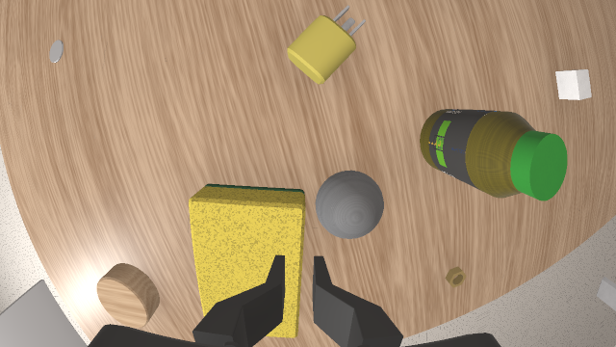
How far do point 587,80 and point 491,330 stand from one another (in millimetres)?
1467

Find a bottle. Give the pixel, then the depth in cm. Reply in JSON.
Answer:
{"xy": [495, 152], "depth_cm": 10.4}

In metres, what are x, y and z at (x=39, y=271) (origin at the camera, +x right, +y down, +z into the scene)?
(-1.484, 0.541, 0.897)

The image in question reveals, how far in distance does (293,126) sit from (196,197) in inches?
3.00

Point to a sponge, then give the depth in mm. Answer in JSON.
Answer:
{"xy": [248, 243], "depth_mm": 157}

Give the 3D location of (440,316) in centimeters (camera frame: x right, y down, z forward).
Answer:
(13.1, 14.2, 22.0)

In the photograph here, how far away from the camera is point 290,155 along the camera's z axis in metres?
0.180

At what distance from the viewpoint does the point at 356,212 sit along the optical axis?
145mm

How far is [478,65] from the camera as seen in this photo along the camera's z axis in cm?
16.8

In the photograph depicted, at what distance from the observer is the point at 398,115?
0.176m

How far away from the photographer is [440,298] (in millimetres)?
214

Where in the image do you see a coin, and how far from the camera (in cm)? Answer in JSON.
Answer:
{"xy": [56, 51], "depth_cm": 14.9}

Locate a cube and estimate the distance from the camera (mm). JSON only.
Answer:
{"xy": [574, 84], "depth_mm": 149}

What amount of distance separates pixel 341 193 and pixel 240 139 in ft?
0.255

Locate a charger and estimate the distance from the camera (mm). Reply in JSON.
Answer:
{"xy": [323, 46], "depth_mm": 134}

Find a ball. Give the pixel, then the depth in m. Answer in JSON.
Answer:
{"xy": [349, 204], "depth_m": 0.146}

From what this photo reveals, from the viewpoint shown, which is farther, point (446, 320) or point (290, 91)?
point (446, 320)

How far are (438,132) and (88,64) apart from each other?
10.61 inches

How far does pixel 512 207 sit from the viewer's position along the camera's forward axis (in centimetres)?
19.6

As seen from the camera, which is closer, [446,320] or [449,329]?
[446,320]

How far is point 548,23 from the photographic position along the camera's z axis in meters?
0.157

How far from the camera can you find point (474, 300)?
0.715ft

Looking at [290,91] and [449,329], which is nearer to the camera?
[290,91]
